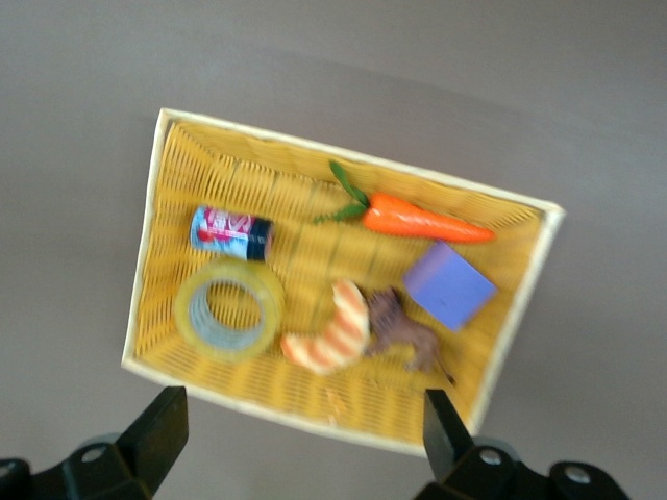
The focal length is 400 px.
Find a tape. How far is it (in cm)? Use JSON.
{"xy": [223, 343], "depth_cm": 45.3}
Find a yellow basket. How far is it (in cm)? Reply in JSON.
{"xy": [235, 167], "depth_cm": 44.0}
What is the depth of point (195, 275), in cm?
42.7
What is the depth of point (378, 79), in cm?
42.0
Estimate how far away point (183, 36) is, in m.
0.421
